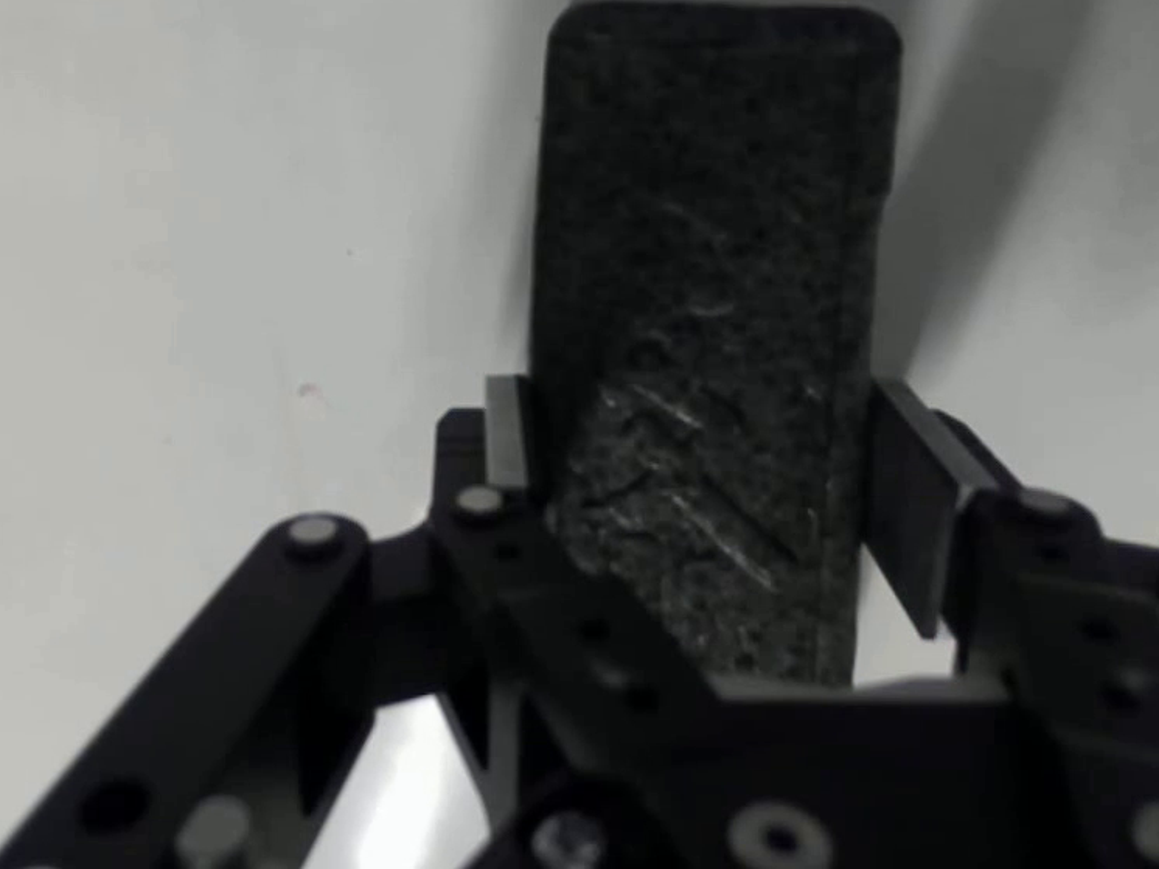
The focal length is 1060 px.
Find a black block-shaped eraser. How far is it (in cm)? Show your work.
Position in the image: (706, 199)
Edge pixels: (530, 321), (869, 348)
Size in the image = sqrt((869 - 530)^2 + (348 - 321)^2) = 340 px
True size ≈ 4.9 cm
Distance = focal length * true size / size in the image = 1060 * 4.9 / 340 = 15.3 cm
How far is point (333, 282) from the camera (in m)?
0.183
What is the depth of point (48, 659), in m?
0.196
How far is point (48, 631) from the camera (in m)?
0.196
